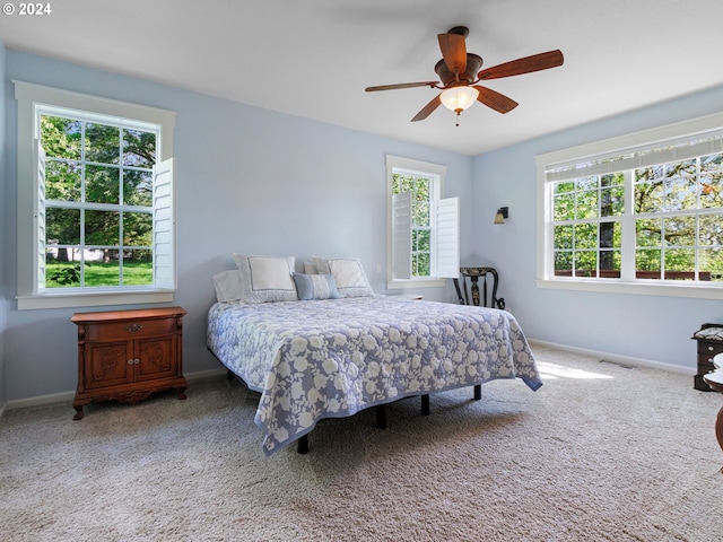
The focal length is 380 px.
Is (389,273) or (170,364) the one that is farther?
(389,273)

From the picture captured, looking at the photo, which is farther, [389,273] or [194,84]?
[389,273]

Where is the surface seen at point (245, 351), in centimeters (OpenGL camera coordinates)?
(-76, -53, -249)

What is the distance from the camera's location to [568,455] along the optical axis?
2102 millimetres

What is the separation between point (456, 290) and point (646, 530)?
13.0 ft

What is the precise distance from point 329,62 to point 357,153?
1631mm

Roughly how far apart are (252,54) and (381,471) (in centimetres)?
300

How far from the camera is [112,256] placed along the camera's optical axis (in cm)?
332

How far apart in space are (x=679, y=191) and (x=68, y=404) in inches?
230

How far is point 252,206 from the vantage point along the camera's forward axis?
388cm

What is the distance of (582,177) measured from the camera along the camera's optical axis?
14.8ft

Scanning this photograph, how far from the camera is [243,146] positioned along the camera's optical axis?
150 inches

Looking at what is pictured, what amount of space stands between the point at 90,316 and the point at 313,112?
2.81 meters

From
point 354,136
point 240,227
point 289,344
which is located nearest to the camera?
point 289,344

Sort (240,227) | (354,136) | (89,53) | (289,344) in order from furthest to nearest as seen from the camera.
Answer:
1. (354,136)
2. (240,227)
3. (89,53)
4. (289,344)

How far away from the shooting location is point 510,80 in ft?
10.7

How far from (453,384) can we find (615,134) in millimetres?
3523

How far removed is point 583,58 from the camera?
115 inches

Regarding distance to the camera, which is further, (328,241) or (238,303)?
(328,241)

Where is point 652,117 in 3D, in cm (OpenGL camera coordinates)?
(297, 156, -386)

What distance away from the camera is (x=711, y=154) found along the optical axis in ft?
11.6

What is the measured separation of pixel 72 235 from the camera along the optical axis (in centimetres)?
317

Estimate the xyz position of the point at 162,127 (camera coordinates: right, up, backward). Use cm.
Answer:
(-180, 130, -340)
